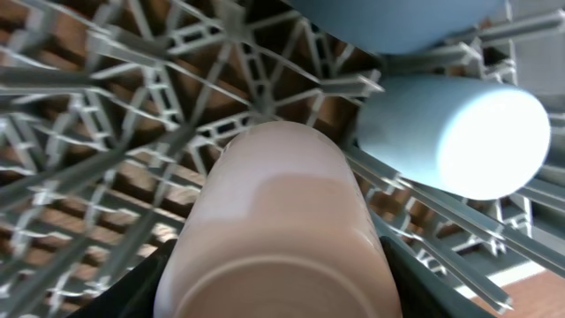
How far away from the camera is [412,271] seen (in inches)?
3.10

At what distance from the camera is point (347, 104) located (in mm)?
228

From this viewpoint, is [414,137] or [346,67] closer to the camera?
[414,137]

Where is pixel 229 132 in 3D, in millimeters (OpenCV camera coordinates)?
(-37, -19, 212)

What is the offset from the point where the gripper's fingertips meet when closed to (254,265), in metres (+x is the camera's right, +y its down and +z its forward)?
(-0.006, -0.009, -0.026)

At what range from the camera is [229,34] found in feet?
0.65

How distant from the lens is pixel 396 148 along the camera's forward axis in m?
0.17

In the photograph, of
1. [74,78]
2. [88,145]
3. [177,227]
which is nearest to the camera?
[74,78]

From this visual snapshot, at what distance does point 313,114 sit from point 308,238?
159 mm

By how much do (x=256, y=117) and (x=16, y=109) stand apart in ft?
0.53

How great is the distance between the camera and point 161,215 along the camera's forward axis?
8.87 inches

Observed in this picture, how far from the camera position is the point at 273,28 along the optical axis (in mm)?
204

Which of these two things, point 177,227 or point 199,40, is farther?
point 177,227

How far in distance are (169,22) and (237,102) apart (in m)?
0.07

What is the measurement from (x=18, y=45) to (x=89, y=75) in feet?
0.14

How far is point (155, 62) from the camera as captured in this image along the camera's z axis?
0.18 metres

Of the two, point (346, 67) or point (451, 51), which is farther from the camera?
point (346, 67)

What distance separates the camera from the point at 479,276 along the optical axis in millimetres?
201

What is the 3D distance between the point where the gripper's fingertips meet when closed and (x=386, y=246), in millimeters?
36

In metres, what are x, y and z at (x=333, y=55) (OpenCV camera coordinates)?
(0.039, -0.076, 0.211)

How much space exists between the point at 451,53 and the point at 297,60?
99 mm

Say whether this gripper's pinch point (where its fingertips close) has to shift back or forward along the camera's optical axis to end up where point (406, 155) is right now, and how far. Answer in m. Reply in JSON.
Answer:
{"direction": "forward", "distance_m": 0.065}

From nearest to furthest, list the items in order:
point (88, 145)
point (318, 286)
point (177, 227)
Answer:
point (318, 286) → point (88, 145) → point (177, 227)

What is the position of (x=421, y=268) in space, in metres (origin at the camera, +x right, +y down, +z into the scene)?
(0.038, 0.029, 0.076)

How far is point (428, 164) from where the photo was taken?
0.477 ft

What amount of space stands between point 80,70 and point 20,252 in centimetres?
14.6

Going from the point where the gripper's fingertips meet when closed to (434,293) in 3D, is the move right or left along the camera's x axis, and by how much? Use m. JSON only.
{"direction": "right", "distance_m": 0.038}
